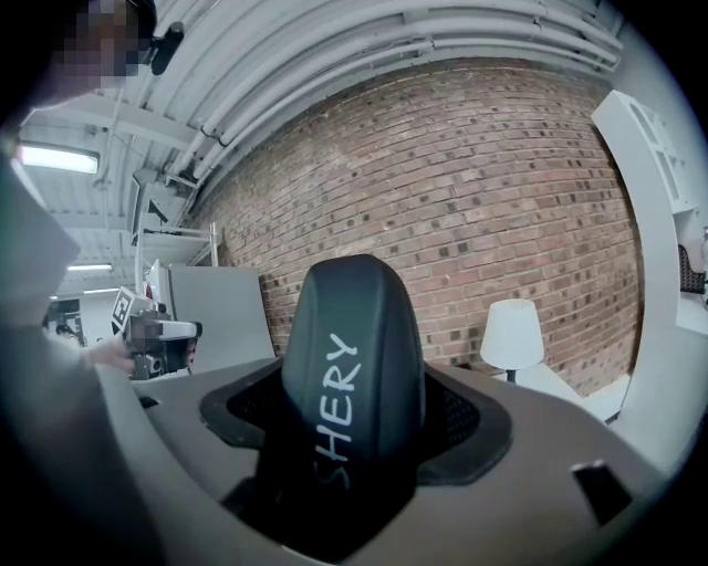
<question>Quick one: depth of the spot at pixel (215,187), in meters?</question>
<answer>1.33 m.</answer>
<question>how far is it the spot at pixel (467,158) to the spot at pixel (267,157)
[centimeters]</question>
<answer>131 cm.</answer>
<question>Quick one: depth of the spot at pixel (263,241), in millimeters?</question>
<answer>1019 mm.</answer>
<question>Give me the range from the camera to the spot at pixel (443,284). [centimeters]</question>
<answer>65 cm.</answer>
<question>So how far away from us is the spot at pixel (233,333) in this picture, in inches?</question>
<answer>29 in.</answer>
